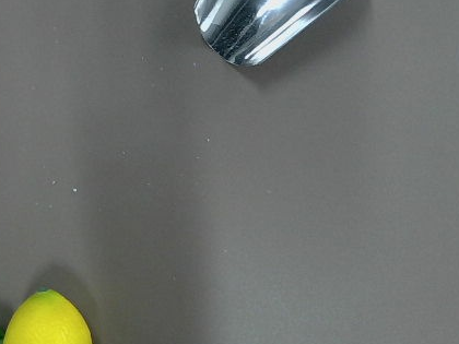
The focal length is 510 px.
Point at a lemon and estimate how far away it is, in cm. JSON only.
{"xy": [48, 335], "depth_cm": 36.1}
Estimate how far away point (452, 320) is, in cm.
36.7
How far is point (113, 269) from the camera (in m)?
0.412
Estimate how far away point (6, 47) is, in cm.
44.6
